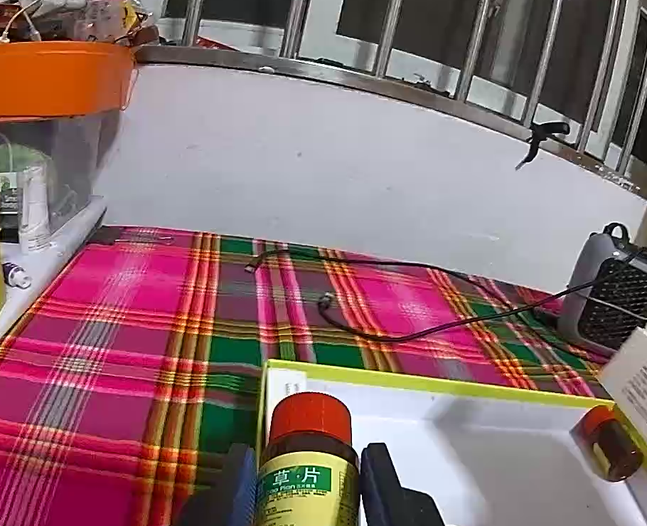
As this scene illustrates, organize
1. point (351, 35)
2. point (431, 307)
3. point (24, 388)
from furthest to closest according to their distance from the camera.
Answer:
point (351, 35)
point (431, 307)
point (24, 388)

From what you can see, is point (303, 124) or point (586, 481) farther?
point (303, 124)

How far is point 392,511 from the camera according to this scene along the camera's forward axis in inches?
3.15

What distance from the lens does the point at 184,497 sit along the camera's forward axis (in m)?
0.179

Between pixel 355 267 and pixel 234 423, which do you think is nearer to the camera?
pixel 234 423

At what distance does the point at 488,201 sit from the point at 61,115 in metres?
0.642

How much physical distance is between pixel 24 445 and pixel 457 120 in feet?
2.258

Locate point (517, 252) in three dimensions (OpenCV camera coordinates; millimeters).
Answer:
(361, -31, 758)

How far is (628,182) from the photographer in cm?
75.6

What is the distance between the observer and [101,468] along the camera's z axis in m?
0.180

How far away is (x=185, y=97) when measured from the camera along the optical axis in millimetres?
570

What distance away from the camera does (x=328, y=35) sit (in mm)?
643

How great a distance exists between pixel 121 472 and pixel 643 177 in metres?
1.118

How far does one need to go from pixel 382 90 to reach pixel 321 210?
0.208 meters

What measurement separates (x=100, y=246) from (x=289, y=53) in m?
0.376

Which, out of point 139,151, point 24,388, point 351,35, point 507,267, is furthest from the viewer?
point 507,267

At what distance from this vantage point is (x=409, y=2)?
0.633 metres

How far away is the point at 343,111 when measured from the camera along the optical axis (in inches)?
24.43

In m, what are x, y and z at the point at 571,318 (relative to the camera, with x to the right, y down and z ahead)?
(0.278, 0.051, 0.431)

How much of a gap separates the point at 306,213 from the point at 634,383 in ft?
1.816

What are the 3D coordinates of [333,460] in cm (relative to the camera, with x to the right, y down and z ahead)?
(0.3, 5.2, 10.7)

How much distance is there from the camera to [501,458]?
0.795 feet

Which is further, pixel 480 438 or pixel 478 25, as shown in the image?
pixel 478 25
